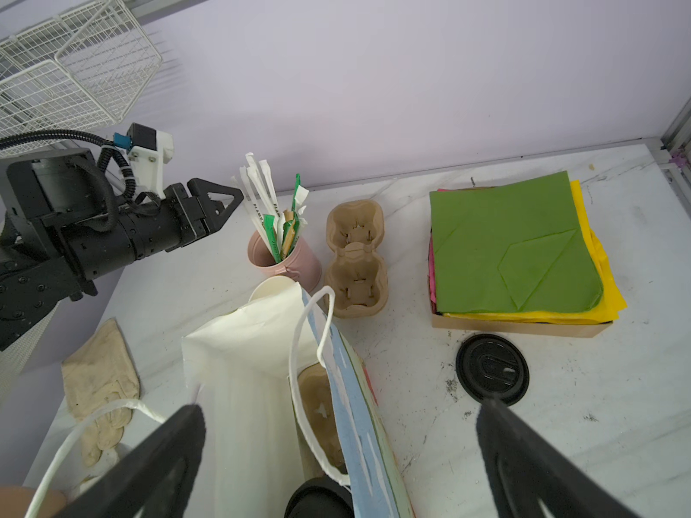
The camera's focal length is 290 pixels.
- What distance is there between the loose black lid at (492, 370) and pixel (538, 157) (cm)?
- 40.3 centimeters
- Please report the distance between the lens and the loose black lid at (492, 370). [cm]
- 39.9 centimeters
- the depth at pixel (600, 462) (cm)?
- 34.6 centimeters
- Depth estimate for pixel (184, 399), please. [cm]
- 51.7 centimeters
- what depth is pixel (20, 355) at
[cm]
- 46.2 centimeters
